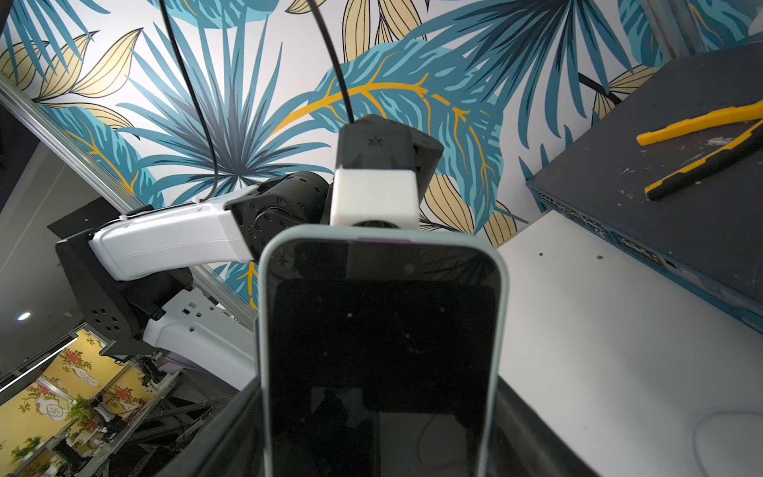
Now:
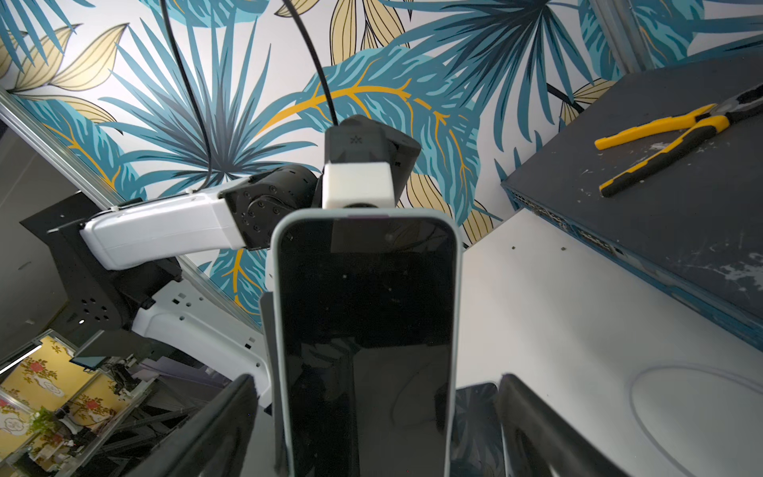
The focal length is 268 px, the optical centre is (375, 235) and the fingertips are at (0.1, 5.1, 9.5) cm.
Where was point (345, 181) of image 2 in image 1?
[359, 193]
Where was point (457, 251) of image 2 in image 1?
[501, 291]
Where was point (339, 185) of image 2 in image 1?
[351, 197]
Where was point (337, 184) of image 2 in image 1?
[349, 195]
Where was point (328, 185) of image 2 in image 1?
[337, 197]
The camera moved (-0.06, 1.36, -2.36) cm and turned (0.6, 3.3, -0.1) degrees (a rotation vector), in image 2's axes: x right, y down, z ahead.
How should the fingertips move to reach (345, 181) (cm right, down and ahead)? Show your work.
In image 1: (359, 193)
Lens distortion: small, but non-square pixels can throw off triangulation
Estimated depth ≈ 12.2 cm
Right of the camera ≈ -1.3 cm
Down from the camera ≈ -2.3 cm
From the fingertips = (right, down, depth) - fingertips = (-1.3, -2.3, 12.2) - (0.1, 5.1, 9.5) = (-1.4, -7.4, 2.7) cm
If I closed now, would that point be between the fingertips? no
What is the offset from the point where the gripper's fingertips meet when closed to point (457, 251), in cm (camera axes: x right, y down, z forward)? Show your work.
In image 1: (501, 291)
Lens distortion: small
With the camera's turn undone = (501, 291) rotated by (-0.6, -3.3, 0.1) degrees = (483, 293)
Parallax in y = 293 - 251 = 42 px
Pixels from centre = 293 - 235 = 58 px
Depth = (focal length · move down - pixels from centre · move ahead) / parallax = (268 · 1.36 - 58 · (-2.36)) / 42 = (364.48 - (-136.88)) / 42 = 501.36 / 42 = 11.9 cm
Right of the camera = (x - centre x) · depth / focal length = (457 - 375) · 11.9 / 268 = 3.6 cm
Down from the camera = (y - centre y) · depth / focal length = (251 - 235) · 11.9 / 268 = 0.7 cm
From the fingertips = (right, down, depth) - fingertips = (3.6, 0.7, 11.9) - (0.1, 5.1, 9.5) = (3.5, -4.4, 2.4) cm
If I closed now, would that point be between the fingertips? no
